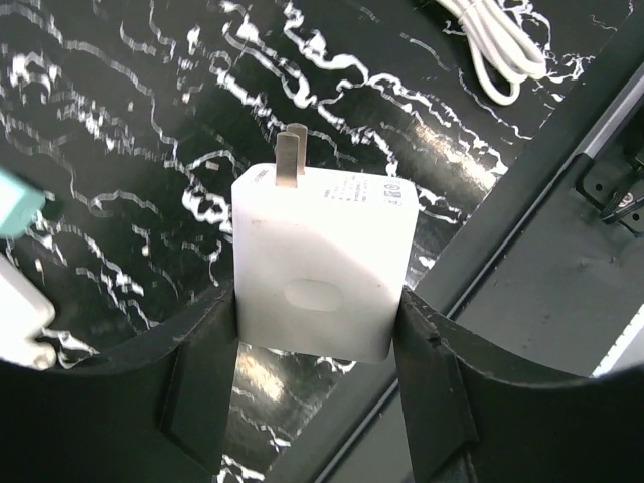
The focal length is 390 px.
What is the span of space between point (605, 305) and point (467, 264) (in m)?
0.121

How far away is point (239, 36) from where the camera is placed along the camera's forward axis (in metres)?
0.343

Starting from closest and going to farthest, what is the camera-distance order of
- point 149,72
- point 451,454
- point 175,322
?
point 451,454 < point 175,322 < point 149,72

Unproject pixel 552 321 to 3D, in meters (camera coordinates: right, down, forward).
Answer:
(0.194, 0.065, 0.329)

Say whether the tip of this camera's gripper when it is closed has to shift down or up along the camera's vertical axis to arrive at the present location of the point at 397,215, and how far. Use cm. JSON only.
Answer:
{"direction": "up", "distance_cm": 2.7}

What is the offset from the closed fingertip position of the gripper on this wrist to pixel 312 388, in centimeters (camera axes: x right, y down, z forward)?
(-0.7, 10.0, 17.5)

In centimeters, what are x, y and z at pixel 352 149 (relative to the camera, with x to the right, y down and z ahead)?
(2.5, -8.3, 33.8)

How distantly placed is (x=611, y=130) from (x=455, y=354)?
368 mm

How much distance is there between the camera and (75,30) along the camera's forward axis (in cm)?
34.1

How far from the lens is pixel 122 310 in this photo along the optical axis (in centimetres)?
32.5

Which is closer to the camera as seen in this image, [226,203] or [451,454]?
[451,454]

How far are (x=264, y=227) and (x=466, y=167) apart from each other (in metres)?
0.274

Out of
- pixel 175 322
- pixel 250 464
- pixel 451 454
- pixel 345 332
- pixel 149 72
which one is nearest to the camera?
pixel 451 454

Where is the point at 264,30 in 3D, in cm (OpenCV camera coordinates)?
(-5.2, -19.0, 34.4)

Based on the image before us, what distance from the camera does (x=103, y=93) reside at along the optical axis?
0.337 meters

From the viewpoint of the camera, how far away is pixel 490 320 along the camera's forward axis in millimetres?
329

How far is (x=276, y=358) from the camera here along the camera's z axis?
325 millimetres

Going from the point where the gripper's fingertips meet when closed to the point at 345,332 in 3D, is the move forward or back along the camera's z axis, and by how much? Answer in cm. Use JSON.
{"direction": "back", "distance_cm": 2.4}

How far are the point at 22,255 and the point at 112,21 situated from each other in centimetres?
21.7

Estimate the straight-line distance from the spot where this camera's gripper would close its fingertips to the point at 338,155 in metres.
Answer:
0.212

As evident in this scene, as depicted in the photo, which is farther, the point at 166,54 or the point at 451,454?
the point at 166,54

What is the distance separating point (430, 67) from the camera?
34.5 centimetres

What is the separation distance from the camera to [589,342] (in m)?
0.328

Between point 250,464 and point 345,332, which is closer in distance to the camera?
point 345,332

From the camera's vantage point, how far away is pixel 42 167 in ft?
1.088

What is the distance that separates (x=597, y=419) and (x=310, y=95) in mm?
336

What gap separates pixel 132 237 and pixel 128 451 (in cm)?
29.9
